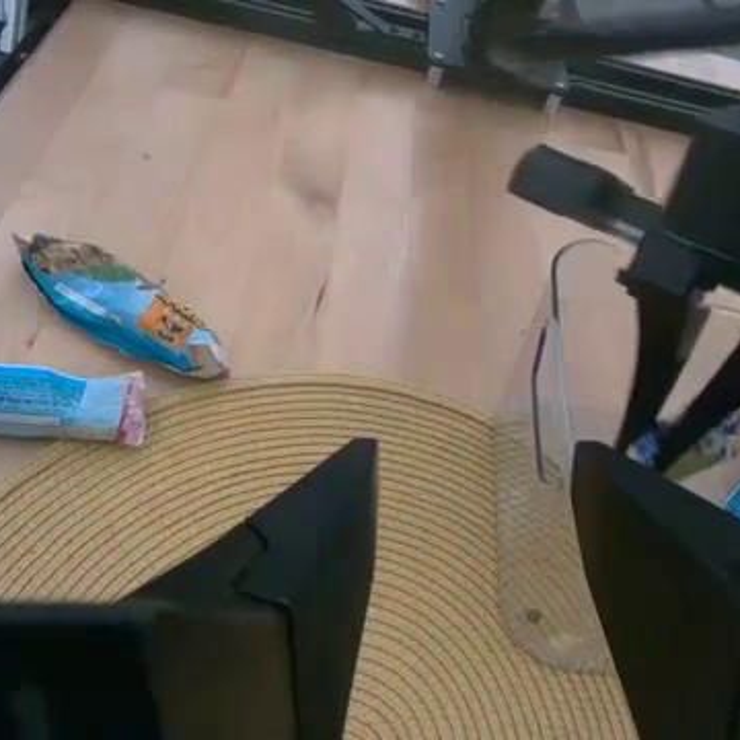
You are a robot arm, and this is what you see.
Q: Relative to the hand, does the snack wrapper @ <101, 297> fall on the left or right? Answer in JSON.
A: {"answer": "left"}
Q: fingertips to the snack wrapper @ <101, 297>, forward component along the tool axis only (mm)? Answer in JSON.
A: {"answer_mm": 227}
